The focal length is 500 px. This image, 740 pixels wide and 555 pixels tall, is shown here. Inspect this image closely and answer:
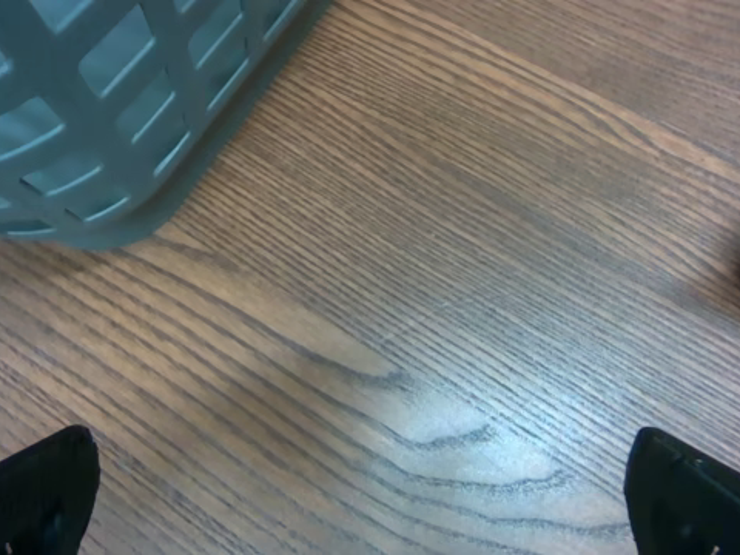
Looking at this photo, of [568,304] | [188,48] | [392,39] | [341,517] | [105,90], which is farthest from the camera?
[392,39]

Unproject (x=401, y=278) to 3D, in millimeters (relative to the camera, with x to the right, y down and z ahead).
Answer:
(13, 0, 206)

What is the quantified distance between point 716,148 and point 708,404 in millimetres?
117

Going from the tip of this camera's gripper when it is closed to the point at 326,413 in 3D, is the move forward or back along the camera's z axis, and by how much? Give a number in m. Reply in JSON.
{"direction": "forward", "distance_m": 0.093}

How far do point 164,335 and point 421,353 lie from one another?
102 millimetres

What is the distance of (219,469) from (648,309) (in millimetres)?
179

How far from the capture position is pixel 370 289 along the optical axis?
0.670 feet

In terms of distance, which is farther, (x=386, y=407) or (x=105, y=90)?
(x=386, y=407)

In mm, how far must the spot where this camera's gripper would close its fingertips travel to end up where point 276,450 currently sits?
98

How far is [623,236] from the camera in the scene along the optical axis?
21.5 cm

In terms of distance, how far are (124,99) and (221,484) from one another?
13.2 cm

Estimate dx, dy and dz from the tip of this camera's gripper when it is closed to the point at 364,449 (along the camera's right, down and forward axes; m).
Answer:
(0.002, 0.029, 0.089)

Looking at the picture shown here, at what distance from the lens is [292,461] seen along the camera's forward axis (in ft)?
0.598

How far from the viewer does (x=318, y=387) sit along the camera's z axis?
0.191 metres

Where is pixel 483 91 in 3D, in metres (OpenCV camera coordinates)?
(0.053, -0.088, 0.237)

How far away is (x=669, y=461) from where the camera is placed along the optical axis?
0.259ft

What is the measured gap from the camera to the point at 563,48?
248 millimetres

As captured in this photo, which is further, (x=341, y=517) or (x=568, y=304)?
(x=568, y=304)

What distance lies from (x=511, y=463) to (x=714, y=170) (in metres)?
0.161

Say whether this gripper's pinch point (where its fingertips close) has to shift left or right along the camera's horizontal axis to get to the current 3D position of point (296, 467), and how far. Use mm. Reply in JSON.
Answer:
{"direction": "left", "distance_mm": 23}

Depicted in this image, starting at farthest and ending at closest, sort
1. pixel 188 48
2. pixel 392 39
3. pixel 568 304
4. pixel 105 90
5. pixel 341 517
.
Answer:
1. pixel 392 39
2. pixel 568 304
3. pixel 341 517
4. pixel 188 48
5. pixel 105 90

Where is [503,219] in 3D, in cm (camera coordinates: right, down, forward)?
(5.7, -2.5, 21.6)

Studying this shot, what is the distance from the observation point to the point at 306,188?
21.8cm

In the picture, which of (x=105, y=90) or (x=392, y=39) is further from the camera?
(x=392, y=39)

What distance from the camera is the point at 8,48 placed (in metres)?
0.095

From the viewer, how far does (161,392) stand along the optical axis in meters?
0.188

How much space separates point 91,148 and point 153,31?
35mm
